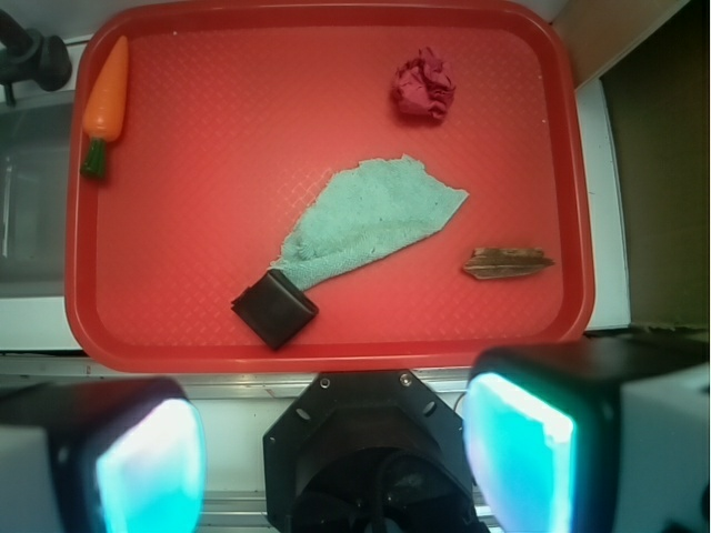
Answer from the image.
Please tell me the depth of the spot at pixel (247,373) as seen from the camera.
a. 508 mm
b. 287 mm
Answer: b. 287 mm
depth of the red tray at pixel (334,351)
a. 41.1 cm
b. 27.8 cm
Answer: b. 27.8 cm
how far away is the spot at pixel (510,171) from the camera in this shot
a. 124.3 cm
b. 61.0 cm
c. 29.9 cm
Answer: c. 29.9 cm
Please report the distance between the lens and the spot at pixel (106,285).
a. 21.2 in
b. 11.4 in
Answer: b. 11.4 in
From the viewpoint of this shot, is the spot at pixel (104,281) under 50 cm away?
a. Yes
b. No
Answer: a. Yes
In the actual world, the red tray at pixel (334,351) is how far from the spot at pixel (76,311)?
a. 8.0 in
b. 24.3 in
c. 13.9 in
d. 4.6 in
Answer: a. 8.0 in
